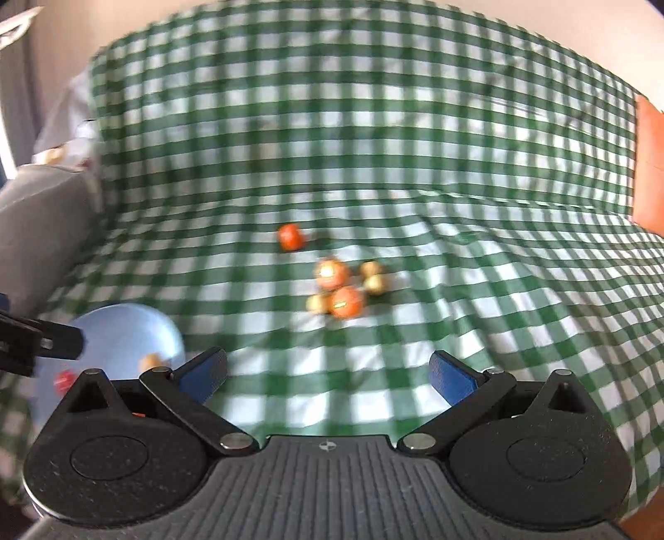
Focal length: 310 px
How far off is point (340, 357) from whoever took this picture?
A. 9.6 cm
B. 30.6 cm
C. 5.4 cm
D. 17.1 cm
B.

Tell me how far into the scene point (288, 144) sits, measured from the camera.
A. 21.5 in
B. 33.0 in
A.

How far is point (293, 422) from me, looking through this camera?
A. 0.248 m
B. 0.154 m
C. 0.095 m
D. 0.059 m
A.

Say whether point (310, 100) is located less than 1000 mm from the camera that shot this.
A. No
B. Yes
B.

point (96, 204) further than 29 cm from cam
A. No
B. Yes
B.

